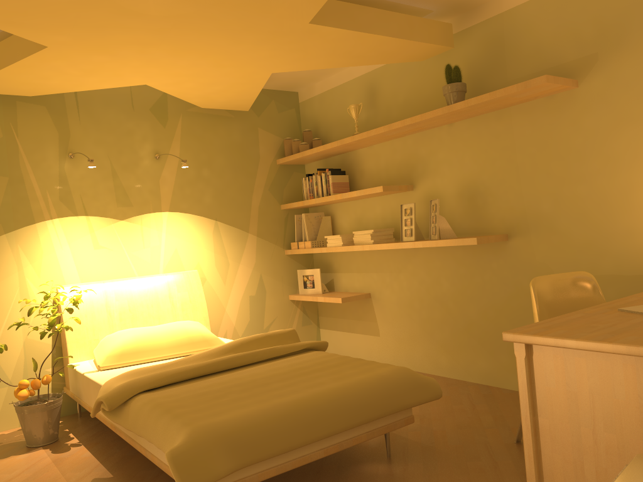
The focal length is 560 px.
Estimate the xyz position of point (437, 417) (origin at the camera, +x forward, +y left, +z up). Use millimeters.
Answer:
(3102, -645, -985)

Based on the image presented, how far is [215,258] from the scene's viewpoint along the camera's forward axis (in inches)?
178

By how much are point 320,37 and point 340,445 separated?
2.10m

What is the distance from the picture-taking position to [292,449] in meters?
2.11

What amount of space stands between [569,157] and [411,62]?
1.40 m

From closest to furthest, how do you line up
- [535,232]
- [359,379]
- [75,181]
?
[359,379] < [535,232] < [75,181]

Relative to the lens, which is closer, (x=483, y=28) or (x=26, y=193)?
(x=483, y=28)

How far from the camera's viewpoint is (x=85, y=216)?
395cm

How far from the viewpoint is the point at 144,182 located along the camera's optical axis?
4212 mm

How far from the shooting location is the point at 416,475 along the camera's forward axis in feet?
7.88

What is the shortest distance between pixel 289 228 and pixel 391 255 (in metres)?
1.10

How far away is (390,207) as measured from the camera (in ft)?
13.9

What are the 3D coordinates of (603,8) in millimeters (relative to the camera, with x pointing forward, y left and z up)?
(2853, -1443, 1192)

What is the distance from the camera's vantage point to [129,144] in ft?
13.6

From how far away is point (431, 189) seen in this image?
389 cm

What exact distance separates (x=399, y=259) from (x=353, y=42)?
1.68m

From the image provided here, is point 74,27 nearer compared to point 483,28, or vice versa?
point 74,27

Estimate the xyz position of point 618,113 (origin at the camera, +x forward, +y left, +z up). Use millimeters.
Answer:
(2833, -1510, 647)

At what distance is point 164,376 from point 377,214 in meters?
2.26

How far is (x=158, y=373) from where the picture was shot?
264 centimetres

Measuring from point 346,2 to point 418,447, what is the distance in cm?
246

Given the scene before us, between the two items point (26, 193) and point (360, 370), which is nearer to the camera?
point (360, 370)

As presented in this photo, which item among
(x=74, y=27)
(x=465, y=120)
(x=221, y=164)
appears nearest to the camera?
(x=74, y=27)
